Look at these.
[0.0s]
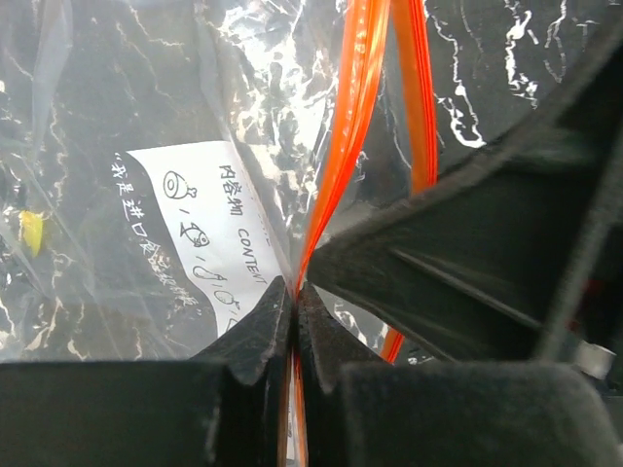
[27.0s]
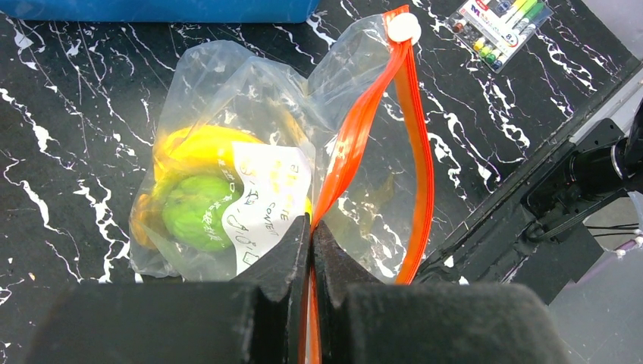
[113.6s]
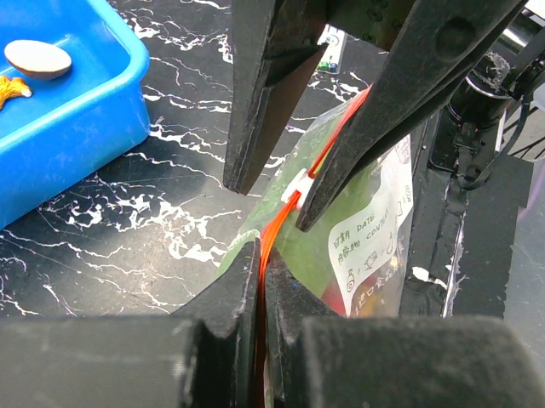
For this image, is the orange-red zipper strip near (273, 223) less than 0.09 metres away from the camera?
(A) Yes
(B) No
B
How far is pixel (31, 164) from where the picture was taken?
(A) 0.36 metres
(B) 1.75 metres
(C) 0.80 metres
A
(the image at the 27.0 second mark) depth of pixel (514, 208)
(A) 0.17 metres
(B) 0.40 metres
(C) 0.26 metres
B
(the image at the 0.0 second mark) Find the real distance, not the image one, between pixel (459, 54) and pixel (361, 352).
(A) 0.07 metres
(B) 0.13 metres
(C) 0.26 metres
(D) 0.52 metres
C
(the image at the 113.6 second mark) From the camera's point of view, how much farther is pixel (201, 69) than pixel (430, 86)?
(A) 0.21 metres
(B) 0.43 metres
B
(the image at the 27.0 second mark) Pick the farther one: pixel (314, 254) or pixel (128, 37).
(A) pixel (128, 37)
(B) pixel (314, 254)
A
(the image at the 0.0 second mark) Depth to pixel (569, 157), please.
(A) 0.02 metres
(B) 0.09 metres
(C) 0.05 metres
B
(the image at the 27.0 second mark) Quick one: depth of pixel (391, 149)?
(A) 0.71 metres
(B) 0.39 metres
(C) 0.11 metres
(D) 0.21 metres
B
